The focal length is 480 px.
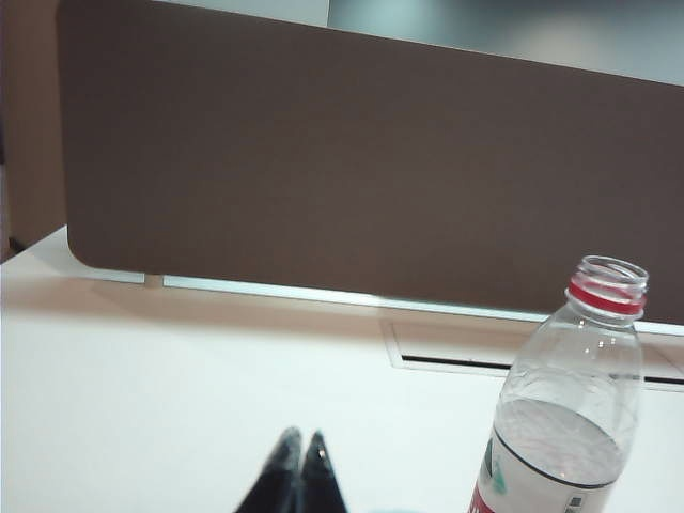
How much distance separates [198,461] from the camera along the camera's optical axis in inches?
14.84

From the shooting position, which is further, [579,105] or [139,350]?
[579,105]

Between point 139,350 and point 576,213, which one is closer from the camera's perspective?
point 139,350

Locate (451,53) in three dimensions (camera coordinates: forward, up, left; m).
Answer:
(0.554, 0.232, -0.114)

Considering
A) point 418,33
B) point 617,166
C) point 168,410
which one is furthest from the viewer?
point 418,33

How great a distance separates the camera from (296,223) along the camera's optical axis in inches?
24.55

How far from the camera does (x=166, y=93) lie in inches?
21.77

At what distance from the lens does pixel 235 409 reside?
440 mm

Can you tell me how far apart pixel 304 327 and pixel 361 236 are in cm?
14.0

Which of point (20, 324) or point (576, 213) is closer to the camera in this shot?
point (20, 324)

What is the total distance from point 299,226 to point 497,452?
16.77 inches

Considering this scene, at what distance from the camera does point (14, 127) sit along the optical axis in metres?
1.69

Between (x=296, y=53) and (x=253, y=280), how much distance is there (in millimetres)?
290

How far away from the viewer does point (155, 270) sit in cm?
64.0

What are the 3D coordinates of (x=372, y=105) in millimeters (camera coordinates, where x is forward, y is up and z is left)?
(570, 179, -25)

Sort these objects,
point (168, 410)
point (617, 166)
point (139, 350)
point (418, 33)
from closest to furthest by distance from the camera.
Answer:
point (168, 410) → point (139, 350) → point (617, 166) → point (418, 33)

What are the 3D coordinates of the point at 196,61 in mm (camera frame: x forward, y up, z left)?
(542, 218, 172)

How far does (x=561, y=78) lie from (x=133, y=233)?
554 millimetres

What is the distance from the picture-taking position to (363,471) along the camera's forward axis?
0.39 meters

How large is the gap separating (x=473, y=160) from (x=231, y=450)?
0.43 meters

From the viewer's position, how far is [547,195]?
2.054 feet

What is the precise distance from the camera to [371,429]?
43.9cm

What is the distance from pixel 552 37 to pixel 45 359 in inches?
67.49
